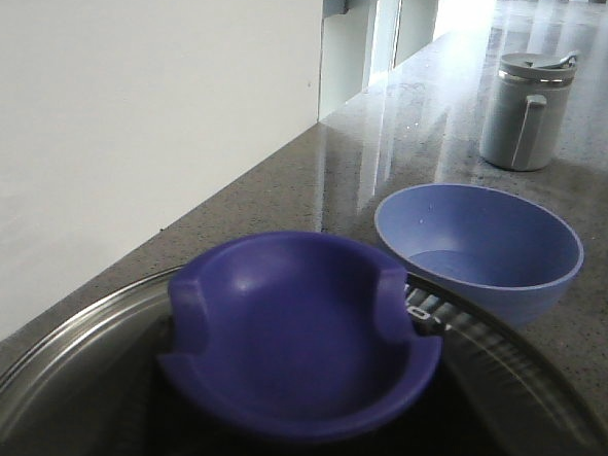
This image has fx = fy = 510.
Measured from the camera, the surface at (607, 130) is 753 mm away.
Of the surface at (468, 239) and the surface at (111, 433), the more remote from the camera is the surface at (468, 239).
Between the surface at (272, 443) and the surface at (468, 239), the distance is 398 mm.
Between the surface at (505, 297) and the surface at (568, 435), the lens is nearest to the surface at (568, 435).
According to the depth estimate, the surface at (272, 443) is 87 mm from the camera.
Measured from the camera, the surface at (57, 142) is 351 mm away.
